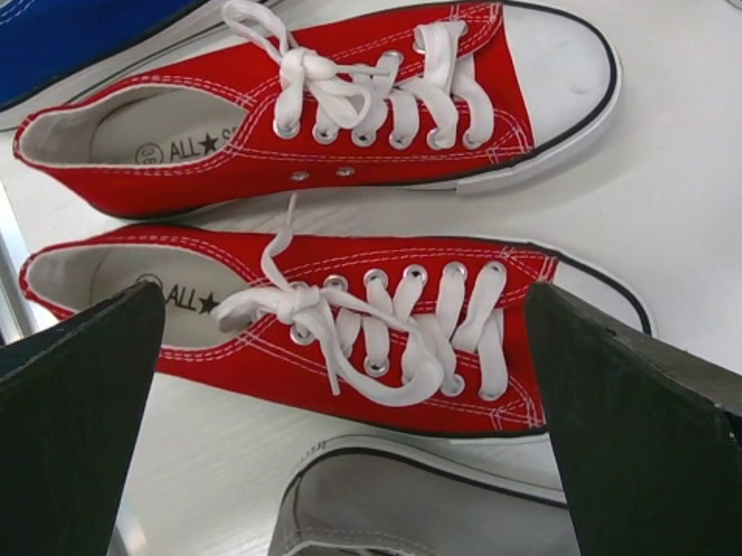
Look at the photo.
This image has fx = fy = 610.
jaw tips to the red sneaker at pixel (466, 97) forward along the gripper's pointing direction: 12 centimeters
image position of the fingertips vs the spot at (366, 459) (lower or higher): higher
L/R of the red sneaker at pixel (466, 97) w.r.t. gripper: right
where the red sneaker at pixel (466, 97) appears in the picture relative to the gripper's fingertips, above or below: above
